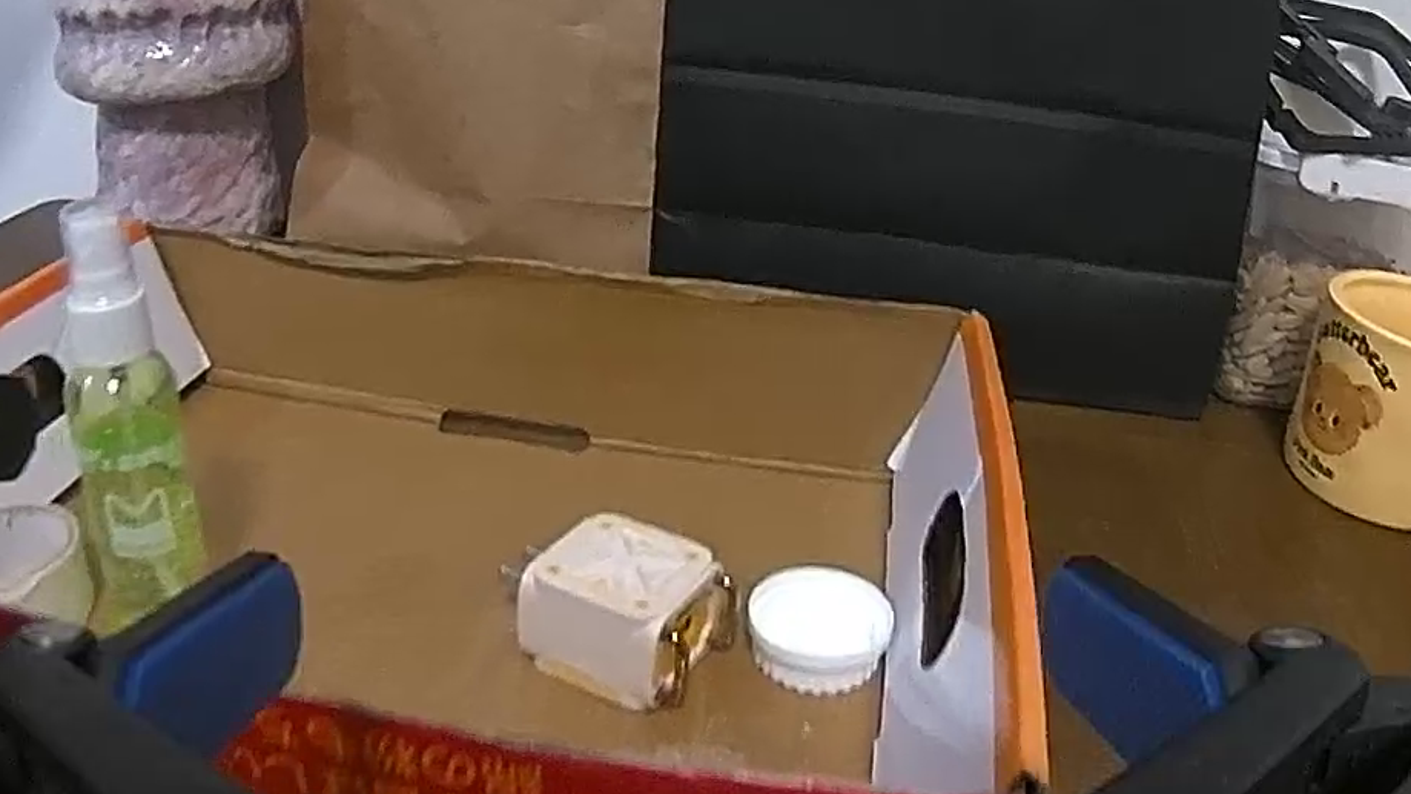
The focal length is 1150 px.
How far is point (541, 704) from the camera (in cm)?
29.9
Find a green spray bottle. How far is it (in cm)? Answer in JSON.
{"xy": [137, 463], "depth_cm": 27.9}
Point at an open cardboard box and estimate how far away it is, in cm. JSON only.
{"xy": [1004, 493], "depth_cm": 27.5}
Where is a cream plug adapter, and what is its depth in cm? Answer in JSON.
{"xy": [621, 608], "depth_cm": 28.8}
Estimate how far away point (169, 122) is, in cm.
55.2
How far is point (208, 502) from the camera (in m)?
0.377
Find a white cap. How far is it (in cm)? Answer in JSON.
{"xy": [820, 631], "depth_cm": 30.9}
